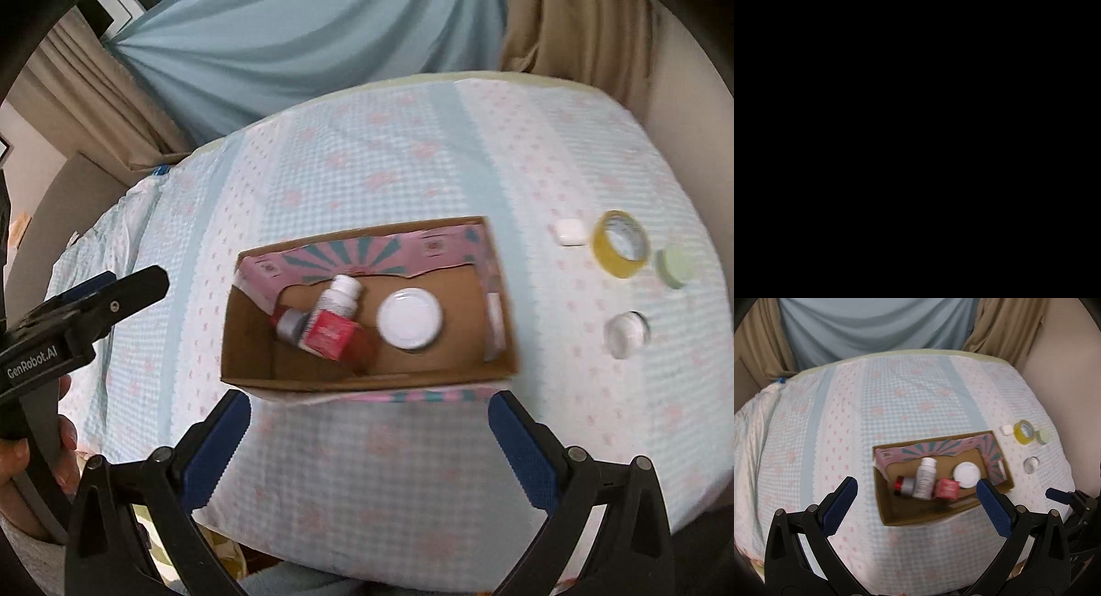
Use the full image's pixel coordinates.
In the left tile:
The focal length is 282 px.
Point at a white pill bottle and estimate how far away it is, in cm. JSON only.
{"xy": [341, 295], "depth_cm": 35.2}
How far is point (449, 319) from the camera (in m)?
0.334
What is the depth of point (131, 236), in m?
0.610
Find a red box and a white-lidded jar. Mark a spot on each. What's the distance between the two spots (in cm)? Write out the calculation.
Red box: pixel (329, 337), depth ≈ 27.2 cm
White-lidded jar: pixel (410, 318), depth ≈ 30.3 cm
Offset in the image plane ≈ 8.5 cm
Depth offset = 30.3 − 27.2 = 3.1 cm
Straight-line distance = √(offset in the image plane² + depth offset²) = √(8.5² + 3.1²) = 9.0 cm
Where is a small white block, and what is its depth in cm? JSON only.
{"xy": [570, 231], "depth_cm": 31.1}
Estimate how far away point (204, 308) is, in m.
0.461
